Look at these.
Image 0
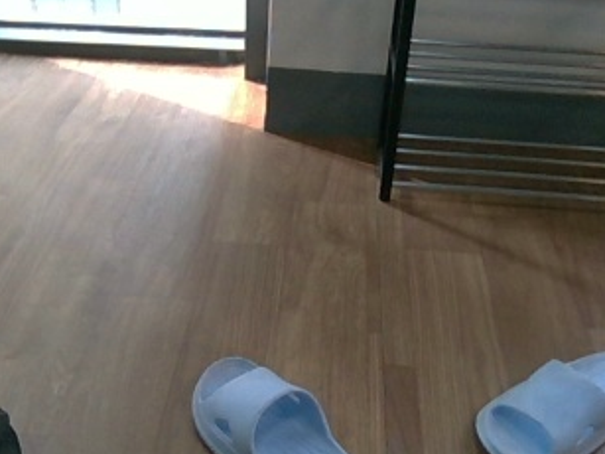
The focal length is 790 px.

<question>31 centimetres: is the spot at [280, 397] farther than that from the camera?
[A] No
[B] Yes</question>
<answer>B</answer>
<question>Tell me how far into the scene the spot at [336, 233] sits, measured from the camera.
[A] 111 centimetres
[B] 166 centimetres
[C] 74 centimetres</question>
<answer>A</answer>
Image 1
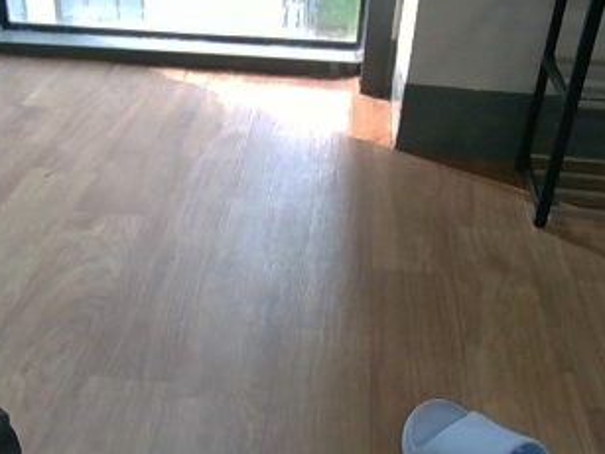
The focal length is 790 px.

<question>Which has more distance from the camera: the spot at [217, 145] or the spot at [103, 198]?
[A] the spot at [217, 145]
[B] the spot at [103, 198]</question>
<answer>A</answer>
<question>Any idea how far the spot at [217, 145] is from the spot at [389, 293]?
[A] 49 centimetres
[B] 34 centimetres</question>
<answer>A</answer>
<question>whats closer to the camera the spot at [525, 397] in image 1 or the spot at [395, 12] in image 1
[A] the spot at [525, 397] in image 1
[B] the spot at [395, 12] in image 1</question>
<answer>A</answer>
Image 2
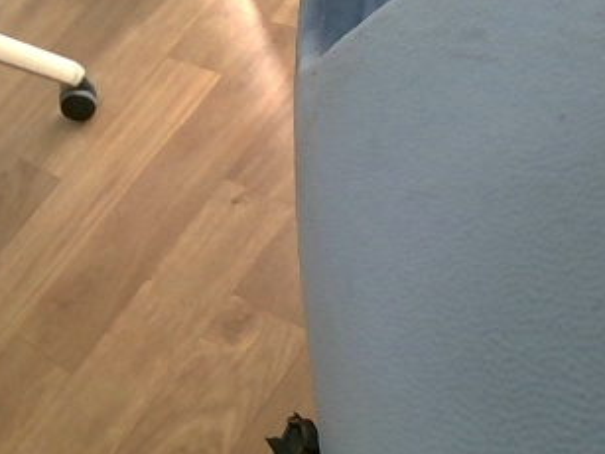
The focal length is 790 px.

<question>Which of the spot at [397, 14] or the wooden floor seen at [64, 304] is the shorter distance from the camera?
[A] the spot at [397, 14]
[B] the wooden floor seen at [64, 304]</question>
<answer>A</answer>
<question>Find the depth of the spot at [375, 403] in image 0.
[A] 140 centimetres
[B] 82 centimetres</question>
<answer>B</answer>
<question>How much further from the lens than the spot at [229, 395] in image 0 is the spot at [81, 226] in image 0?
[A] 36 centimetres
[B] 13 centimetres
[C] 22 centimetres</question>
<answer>A</answer>
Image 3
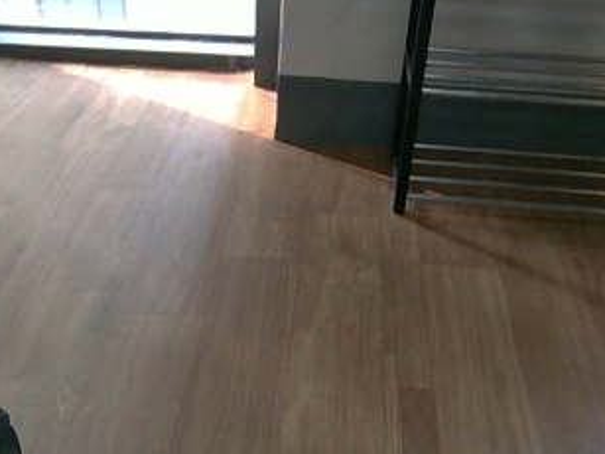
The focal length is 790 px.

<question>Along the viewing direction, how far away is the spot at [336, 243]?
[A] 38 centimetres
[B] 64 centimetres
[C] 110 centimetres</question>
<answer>C</answer>
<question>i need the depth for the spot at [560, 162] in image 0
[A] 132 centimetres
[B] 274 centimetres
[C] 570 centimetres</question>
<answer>A</answer>
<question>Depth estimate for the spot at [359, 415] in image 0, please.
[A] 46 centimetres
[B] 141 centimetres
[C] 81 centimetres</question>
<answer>C</answer>
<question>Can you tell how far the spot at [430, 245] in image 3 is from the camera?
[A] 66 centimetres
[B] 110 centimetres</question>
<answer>B</answer>
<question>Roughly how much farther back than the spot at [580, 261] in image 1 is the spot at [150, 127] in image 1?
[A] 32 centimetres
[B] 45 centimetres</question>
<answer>A</answer>
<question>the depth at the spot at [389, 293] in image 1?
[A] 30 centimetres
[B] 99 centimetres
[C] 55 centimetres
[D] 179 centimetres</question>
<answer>B</answer>
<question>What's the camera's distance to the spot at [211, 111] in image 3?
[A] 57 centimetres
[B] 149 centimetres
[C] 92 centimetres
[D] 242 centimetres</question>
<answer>B</answer>
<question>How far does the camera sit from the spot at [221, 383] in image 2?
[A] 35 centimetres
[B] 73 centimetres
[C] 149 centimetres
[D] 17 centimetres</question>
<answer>B</answer>
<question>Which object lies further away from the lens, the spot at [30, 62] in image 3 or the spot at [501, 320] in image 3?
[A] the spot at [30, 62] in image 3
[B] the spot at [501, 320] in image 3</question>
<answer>A</answer>
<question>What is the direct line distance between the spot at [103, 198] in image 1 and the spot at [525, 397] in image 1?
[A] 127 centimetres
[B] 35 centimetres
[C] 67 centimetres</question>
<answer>C</answer>
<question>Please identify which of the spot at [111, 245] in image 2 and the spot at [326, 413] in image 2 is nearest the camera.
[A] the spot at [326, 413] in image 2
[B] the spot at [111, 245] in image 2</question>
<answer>A</answer>
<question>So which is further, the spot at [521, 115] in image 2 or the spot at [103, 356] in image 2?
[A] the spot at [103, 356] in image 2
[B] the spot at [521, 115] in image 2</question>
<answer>A</answer>
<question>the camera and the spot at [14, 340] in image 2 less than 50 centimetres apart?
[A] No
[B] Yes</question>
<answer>A</answer>
